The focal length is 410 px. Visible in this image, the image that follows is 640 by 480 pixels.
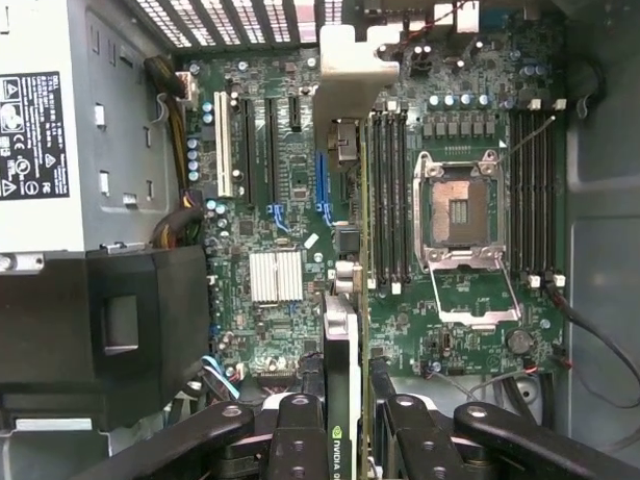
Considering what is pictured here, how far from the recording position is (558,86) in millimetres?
343

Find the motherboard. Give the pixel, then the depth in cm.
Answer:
(279, 200), 35.4 cm

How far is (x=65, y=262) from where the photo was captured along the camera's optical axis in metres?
0.214

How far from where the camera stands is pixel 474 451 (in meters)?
0.095

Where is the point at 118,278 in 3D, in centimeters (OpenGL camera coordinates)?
(-11.2, -2.1, -22.6)

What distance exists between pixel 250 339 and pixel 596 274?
0.937 ft

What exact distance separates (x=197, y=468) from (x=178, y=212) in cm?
22.9

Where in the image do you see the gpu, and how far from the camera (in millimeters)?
[340, 336], 136 millimeters

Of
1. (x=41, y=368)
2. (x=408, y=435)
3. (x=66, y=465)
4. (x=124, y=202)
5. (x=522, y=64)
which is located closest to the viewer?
(x=408, y=435)

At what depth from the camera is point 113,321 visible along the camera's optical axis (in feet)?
0.751

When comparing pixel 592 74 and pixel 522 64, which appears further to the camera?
pixel 522 64

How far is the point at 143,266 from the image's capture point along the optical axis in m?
0.238

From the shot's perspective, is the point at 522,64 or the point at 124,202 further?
the point at 522,64

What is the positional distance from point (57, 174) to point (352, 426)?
0.634ft

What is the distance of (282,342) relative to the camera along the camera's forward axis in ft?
1.178

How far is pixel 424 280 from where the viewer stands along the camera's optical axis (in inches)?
13.93

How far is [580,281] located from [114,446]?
14.08 inches

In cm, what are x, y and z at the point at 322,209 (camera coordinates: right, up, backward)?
(0.2, 2.5, -34.3)

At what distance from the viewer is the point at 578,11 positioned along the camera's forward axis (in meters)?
0.291
